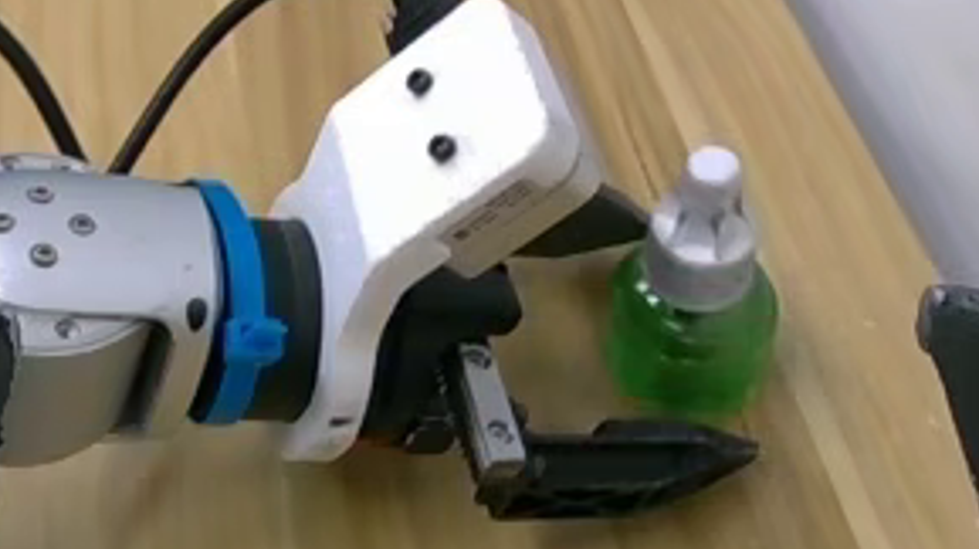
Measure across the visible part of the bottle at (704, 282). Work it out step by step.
Physical size ≈ 3.8 cm
Opposite edges: (614, 282), (770, 282)
Apparent size = 770 - 614 = 156 px
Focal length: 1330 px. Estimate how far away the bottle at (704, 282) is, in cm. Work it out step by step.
Distance = focal length · physical size / apparent size = 1330 · 3.8 / 156 = 32.4 cm
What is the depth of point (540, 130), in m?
0.26
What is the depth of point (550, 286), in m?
0.38
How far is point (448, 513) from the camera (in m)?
0.33
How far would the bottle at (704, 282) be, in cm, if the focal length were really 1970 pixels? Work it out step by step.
Distance = focal length · physical size / apparent size = 1970 · 3.8 / 156 = 48.0 cm
